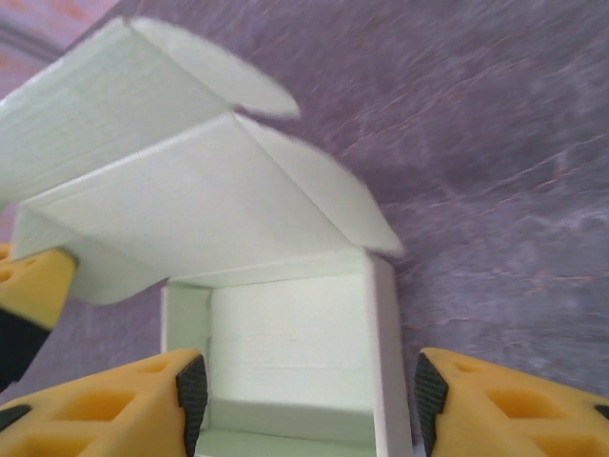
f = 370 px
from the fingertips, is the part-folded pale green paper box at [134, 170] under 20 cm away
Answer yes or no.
Yes.
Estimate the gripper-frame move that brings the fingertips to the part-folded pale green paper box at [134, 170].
Left 7.1 cm, up 2.7 cm and forward 7.6 cm.
